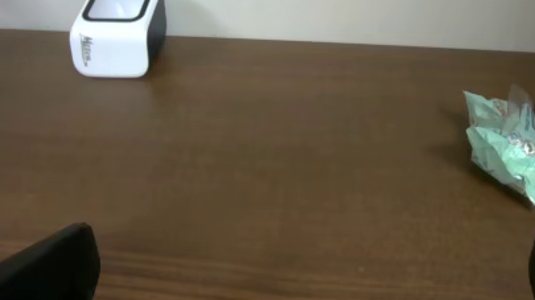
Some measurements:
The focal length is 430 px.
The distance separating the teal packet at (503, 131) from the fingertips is 315 millimetres.
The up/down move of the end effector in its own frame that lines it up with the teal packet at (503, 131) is 110 millimetres down.
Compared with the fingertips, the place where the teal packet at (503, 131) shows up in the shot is higher.
